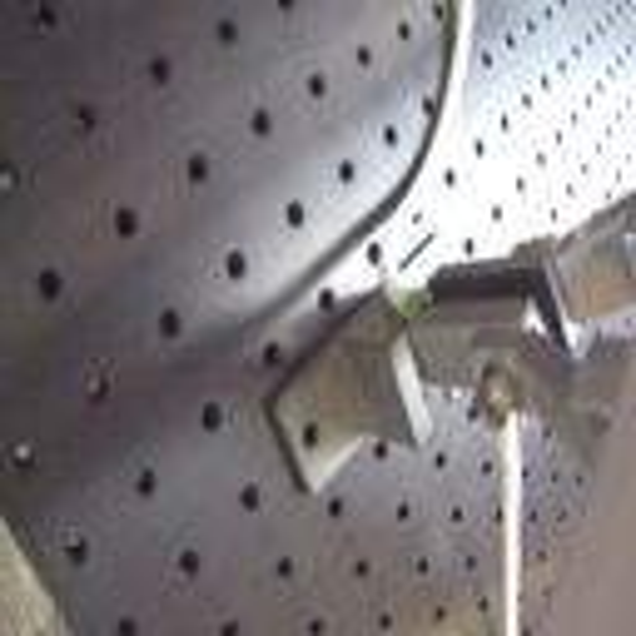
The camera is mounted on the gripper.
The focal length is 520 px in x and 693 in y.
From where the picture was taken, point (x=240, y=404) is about 15.8 cm away.
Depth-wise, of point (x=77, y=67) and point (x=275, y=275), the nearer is point (x=77, y=67).
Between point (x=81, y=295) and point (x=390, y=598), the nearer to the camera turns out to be point (x=81, y=295).
